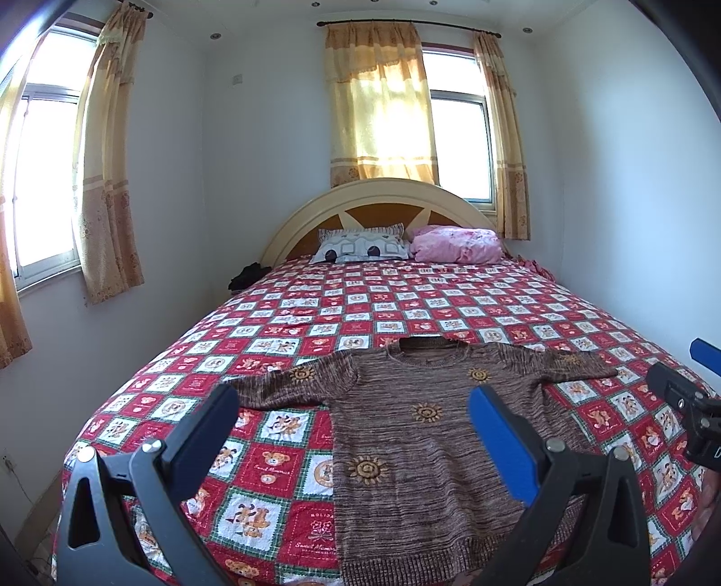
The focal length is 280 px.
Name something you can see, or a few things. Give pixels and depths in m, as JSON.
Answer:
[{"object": "brown knitted sweater", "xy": [406, 433], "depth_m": 0.398}, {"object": "bed", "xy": [451, 307], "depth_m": 0.906}]

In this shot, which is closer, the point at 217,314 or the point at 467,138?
the point at 217,314

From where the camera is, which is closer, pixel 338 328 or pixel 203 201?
pixel 338 328

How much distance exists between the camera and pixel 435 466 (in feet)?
1.060

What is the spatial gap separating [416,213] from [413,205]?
65mm

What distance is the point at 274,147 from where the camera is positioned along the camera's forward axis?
1833 mm

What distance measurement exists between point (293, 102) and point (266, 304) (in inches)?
67.94

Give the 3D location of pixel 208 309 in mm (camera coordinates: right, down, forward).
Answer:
(-1182, 15, 2068)

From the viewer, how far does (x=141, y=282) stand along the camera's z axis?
1.235m

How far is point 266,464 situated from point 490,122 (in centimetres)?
240.3

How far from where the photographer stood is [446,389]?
49.3 centimetres

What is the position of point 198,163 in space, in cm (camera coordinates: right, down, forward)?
(-126.7, -118.9, 180.4)

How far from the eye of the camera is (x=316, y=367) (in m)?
0.603

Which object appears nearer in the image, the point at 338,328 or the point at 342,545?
the point at 342,545

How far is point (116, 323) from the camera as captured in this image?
42.77 inches

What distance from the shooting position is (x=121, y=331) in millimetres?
1121

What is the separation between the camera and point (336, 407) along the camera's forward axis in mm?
466

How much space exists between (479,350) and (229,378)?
582 mm
